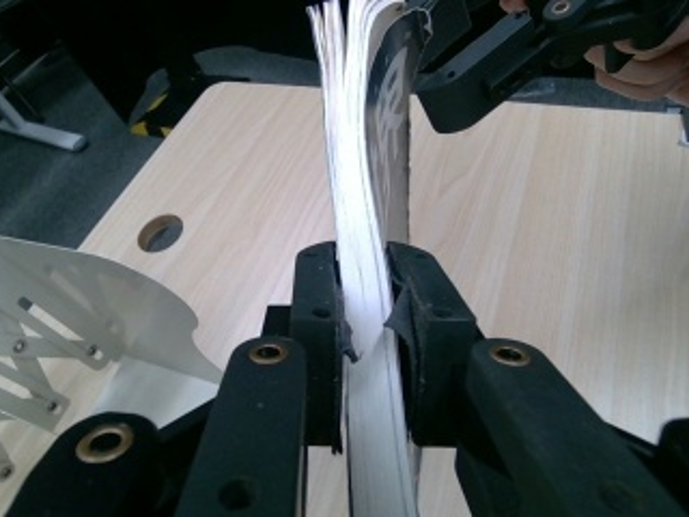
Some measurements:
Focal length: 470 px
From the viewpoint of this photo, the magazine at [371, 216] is 10 centimeters away.
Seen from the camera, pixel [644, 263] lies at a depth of 36 centimeters.
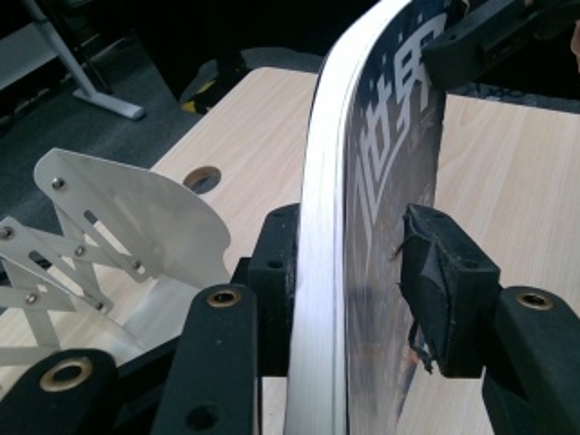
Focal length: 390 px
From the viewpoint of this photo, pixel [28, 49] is 178 centimeters away.
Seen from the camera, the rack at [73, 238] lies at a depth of 32 centimeters.
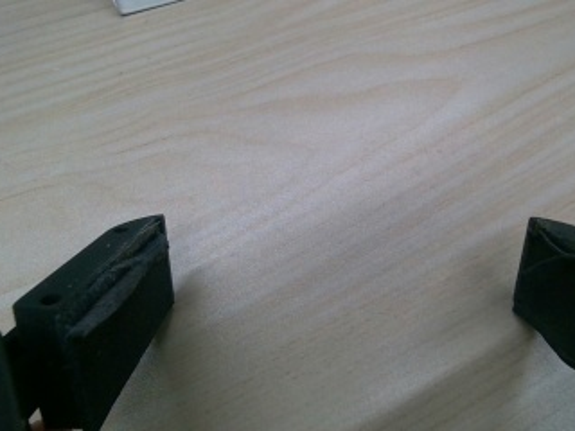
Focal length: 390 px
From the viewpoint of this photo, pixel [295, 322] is 9 centimeters away.
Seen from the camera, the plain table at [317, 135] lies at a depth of 12 centimeters.
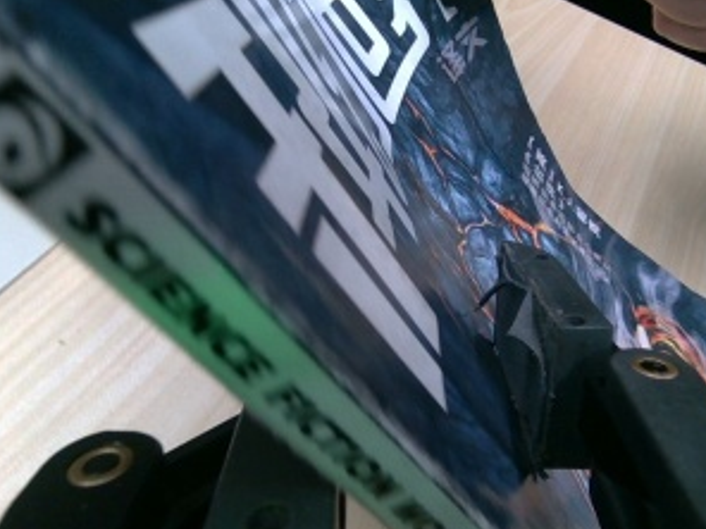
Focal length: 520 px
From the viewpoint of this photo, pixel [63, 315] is 21 centimeters away.
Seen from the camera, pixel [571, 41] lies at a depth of 39 centimeters.
